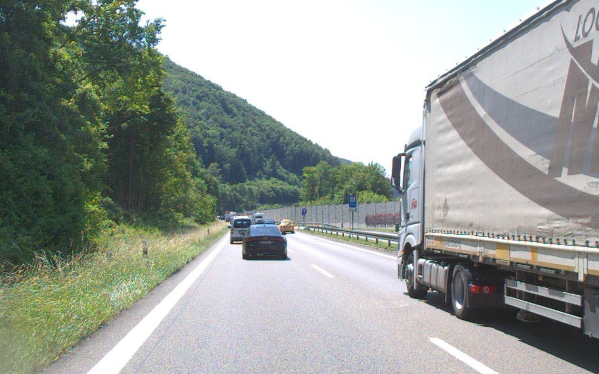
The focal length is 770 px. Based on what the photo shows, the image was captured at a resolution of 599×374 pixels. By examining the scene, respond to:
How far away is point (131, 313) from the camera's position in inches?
506

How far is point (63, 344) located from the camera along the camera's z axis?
28.8ft

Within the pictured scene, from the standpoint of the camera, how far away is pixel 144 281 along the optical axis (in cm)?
1725

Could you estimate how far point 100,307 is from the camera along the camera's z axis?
37.2ft

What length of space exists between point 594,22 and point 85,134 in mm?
22669

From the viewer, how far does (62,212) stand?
24.0 meters

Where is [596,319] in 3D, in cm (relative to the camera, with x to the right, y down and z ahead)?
(315, 134, 829)

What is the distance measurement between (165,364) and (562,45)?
220 inches

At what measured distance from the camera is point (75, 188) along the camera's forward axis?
2498 cm

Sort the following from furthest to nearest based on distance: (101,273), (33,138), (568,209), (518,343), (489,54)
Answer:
(33,138) → (101,273) → (489,54) → (518,343) → (568,209)

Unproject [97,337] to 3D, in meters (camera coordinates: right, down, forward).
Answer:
(-2.72, 1.92, 10.14)

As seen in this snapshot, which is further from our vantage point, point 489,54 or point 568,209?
point 489,54

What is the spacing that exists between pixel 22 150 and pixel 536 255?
1576cm

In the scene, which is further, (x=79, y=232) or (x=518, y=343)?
(x=79, y=232)

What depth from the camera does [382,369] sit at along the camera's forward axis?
8.06 metres

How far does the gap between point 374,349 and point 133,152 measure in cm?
6899

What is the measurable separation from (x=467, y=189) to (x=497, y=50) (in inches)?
90.5

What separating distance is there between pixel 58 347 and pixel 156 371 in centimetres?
146

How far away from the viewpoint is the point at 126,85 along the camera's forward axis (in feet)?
226

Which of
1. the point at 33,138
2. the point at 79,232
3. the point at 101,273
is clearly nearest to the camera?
the point at 101,273

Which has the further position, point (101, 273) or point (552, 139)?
point (101, 273)

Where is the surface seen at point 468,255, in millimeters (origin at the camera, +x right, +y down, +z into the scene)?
(2643, 1030, 12190)

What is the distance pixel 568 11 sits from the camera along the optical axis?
28.7 ft
